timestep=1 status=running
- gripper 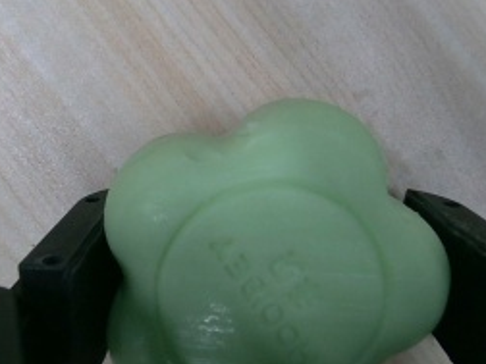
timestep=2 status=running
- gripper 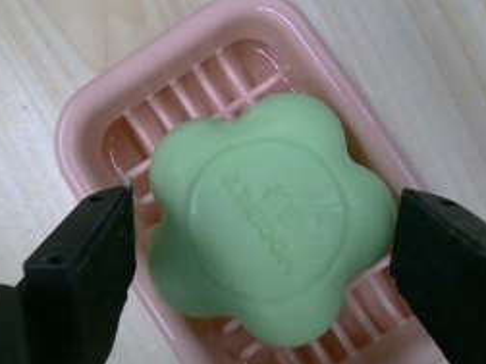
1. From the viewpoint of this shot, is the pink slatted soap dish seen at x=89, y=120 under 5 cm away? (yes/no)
no
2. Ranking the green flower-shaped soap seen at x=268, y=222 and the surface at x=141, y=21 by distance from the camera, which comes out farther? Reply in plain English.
That would be the surface at x=141, y=21.
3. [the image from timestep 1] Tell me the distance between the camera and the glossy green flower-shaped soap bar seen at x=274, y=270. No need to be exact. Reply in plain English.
That's 7 cm.
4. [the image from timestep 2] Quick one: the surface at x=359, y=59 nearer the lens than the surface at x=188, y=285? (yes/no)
no
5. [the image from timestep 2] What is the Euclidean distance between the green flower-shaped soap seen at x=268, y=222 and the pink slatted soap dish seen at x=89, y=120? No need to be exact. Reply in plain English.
Approximately 6 cm.
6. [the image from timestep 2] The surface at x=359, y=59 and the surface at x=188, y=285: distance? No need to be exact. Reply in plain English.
Somewhere around 10 cm.
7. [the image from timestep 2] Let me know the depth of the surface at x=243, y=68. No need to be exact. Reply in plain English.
I'd say 14 cm.
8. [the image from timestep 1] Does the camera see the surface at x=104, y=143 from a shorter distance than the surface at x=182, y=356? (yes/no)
no
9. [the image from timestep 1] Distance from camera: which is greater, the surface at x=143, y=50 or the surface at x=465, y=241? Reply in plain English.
The surface at x=143, y=50 is the more distant one.
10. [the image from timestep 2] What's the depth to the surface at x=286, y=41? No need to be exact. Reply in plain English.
Maybe 12 cm.
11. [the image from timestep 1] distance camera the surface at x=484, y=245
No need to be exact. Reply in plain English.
Around 7 cm.
